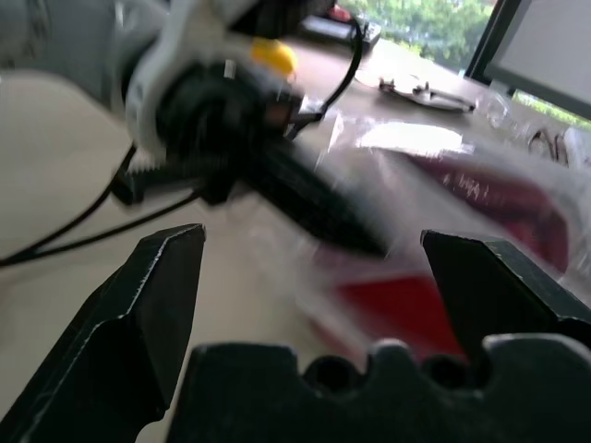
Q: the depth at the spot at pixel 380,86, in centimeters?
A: 60.0 cm.
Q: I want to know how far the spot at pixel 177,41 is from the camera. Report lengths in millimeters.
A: That's 143 mm.
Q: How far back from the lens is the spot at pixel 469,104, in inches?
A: That's 24.0 in.
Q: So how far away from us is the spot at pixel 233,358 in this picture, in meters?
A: Roughly 0.050 m.
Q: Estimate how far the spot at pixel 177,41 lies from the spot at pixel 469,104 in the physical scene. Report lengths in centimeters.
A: 59.4 cm or so.
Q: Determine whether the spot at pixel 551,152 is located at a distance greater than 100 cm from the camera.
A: No
